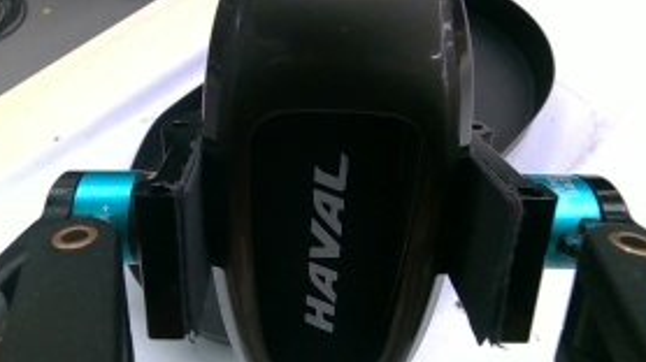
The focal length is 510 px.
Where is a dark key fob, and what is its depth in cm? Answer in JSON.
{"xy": [338, 84], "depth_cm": 7.7}
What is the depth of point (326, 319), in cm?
9.5
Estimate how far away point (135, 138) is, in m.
0.345
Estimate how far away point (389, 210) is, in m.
0.085
